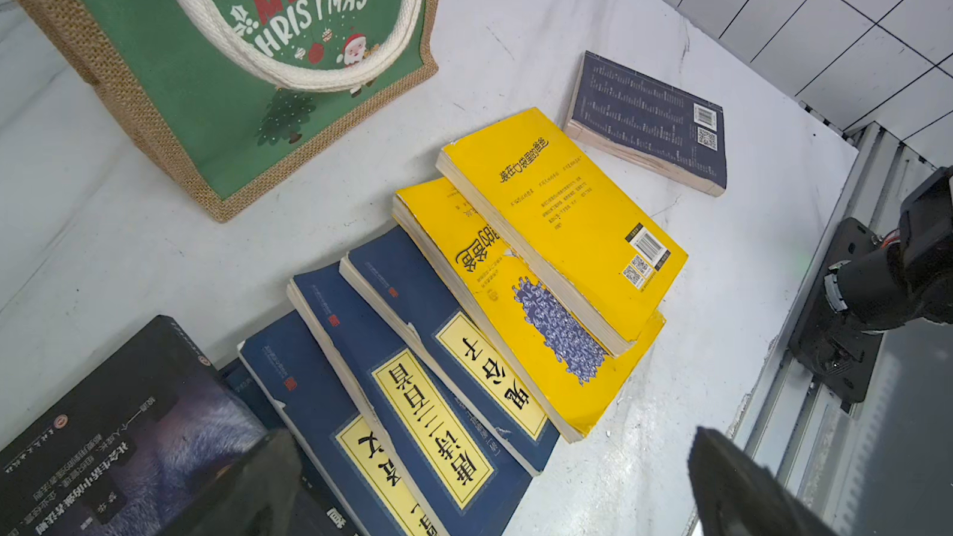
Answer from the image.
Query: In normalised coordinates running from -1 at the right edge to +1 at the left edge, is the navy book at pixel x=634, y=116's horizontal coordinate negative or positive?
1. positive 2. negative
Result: 2
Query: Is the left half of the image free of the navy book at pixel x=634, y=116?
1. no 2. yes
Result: 2
